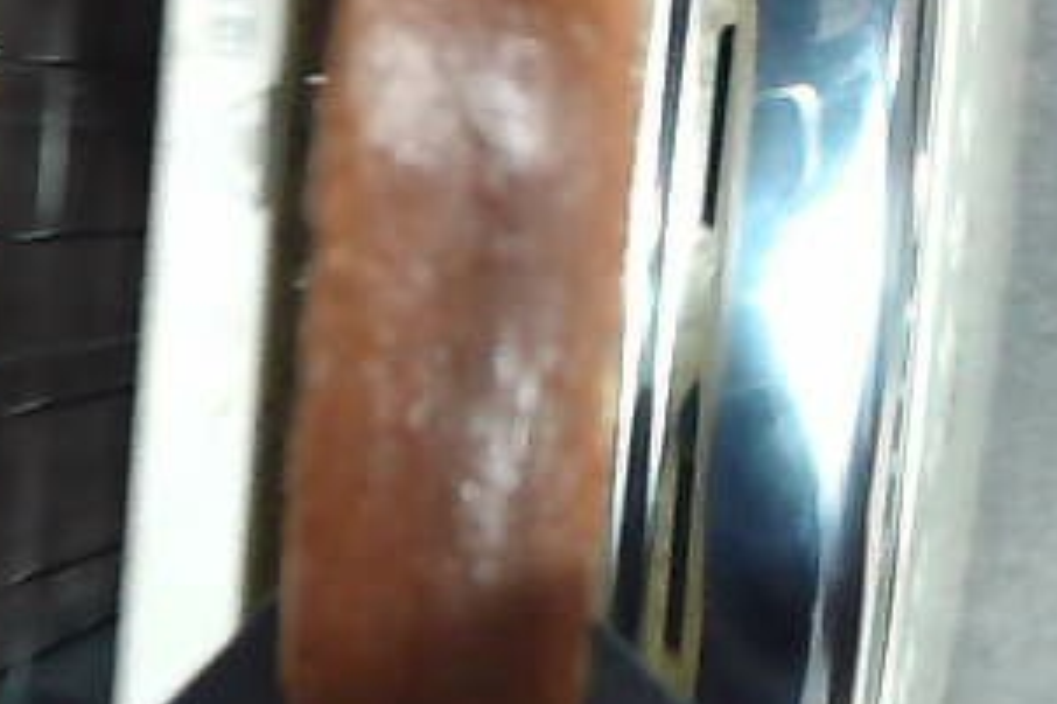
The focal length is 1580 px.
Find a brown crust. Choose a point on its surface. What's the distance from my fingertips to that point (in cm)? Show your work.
Where the fingertips would meet: at (434, 632), depth ≈ 12.3 cm
Brown crust: at (467, 323), depth ≈ 8.2 cm
Forward = object depth - fingertip depth = 8.2 - 12.3 = -4.1 cm
Right of the fingertips ≈ 0.1 cm
Down from the fingertips ≈ -2.6 cm
Distance = √(forward² + right² + down²) = √((-4.1)² + 0.1² + (-2.6)²) = 4.9 cm
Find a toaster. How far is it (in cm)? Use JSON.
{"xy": [852, 110], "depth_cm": 15.9}
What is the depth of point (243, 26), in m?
0.189
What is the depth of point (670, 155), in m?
0.165
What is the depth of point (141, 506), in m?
0.195
